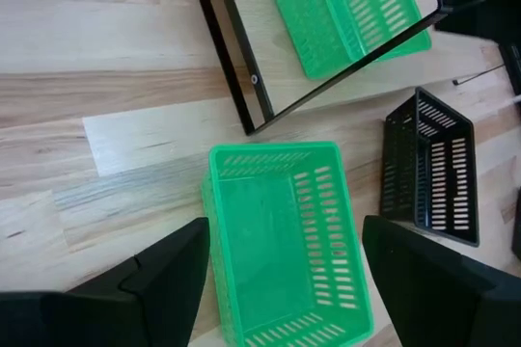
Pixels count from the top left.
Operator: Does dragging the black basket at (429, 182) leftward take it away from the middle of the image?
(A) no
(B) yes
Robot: A
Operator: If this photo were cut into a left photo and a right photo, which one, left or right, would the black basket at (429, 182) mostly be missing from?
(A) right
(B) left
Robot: B
